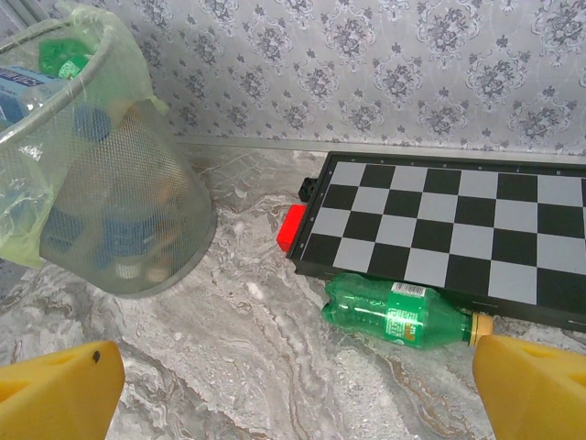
The true width of the green bottle at (404, 313) is 2.2 in.
The longest measurement of the green bottle at (404, 313) is around 5.9 in.
The direct distance between the green bottle at (404, 313) and the checkerboard at (487, 229) works out to 5.4 in.
Between the checkerboard at (487, 229) and the yellow cap at (481, 321), the object deeper in the scene is the checkerboard.
